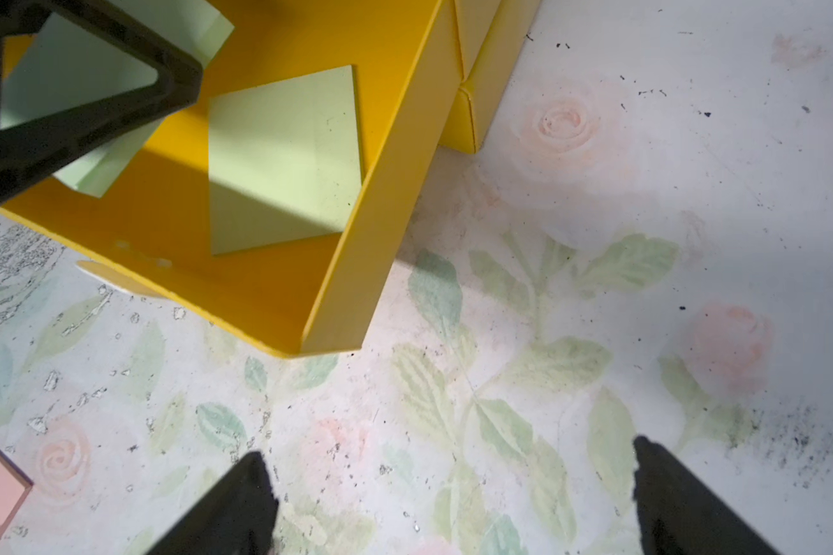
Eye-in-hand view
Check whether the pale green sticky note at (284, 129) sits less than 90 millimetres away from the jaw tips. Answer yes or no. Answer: No.
